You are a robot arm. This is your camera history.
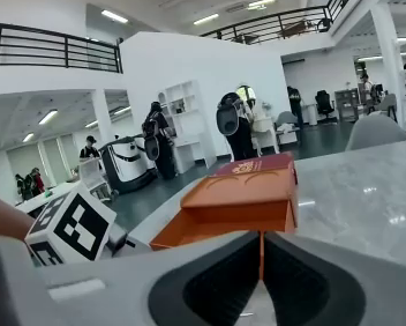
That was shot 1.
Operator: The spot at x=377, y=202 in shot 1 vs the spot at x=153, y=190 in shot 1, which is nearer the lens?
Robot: the spot at x=377, y=202 in shot 1
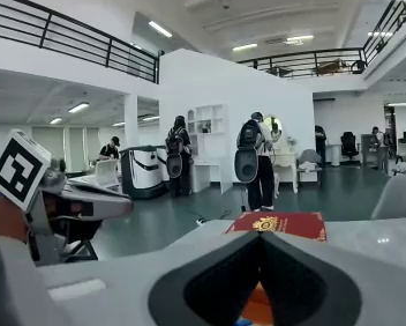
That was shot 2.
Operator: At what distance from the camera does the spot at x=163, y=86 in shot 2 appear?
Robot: 4.73 meters
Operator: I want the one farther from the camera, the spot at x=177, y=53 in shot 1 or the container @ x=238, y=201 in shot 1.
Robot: the spot at x=177, y=53 in shot 1
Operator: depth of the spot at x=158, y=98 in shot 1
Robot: 4.11 meters
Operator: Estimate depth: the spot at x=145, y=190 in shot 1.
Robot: 3.64 meters
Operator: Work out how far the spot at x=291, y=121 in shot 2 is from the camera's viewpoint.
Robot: 3.07 meters
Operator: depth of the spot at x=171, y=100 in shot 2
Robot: 4.60 meters
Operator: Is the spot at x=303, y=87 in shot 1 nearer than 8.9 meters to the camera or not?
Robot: yes
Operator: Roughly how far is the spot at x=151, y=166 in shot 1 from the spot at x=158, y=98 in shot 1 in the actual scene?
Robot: 1.56 meters
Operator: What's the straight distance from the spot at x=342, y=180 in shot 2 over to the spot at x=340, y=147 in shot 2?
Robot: 1.99 meters
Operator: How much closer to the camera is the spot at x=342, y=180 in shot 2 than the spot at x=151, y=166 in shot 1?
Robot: 1.32 meters
